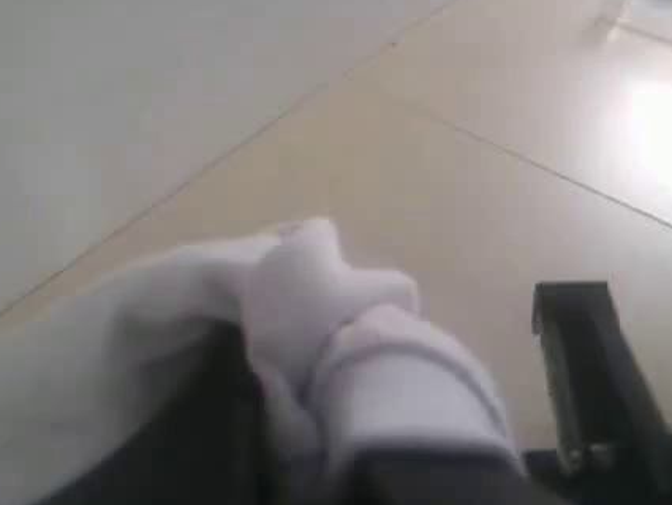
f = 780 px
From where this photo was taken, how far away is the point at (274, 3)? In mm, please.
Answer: 723 millimeters
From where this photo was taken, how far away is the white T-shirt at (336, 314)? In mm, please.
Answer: 105 millimeters
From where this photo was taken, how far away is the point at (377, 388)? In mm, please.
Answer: 88 millimeters
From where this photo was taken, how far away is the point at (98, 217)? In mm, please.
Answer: 657 millimeters
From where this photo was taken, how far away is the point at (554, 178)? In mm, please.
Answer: 840 millimeters
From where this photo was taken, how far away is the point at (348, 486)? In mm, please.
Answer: 70 millimeters
